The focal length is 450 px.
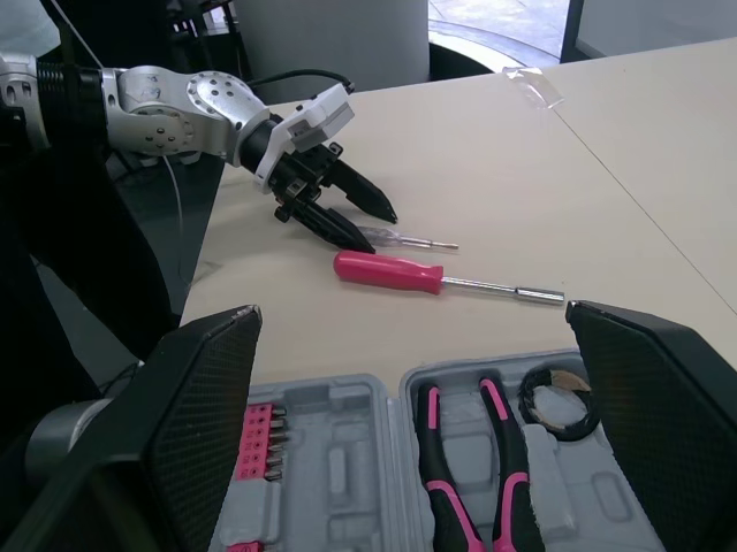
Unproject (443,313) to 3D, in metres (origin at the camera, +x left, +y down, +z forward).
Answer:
(-0.058, 0.025, 0.339)

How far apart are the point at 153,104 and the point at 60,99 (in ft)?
0.20

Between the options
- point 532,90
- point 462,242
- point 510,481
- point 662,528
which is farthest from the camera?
point 532,90

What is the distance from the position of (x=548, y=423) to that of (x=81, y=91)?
38.4 centimetres

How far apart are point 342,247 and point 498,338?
0.487 ft

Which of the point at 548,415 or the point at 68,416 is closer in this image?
the point at 548,415

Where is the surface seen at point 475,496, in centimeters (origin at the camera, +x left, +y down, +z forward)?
(-5.5, 11.1, 22.7)

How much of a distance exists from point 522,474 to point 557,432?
3.4cm

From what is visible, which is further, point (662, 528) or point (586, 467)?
point (586, 467)

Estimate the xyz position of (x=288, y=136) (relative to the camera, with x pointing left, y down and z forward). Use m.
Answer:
(0.061, -0.111, 0.346)

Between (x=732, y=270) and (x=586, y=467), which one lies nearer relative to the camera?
(x=586, y=467)

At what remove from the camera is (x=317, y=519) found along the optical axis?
0.748ft

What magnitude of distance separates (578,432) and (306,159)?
0.27m

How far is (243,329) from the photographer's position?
3.64 inches

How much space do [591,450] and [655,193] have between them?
0.29 m

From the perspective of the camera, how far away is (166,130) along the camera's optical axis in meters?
0.35

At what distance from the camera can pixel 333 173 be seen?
396mm

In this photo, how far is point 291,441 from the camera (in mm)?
261

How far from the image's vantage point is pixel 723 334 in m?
0.29

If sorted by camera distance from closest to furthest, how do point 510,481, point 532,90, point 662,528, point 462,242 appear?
1. point 662,528
2. point 510,481
3. point 462,242
4. point 532,90

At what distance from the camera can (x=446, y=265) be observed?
1.249 feet

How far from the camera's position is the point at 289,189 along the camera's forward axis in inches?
14.17

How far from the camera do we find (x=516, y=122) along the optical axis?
1.784 feet
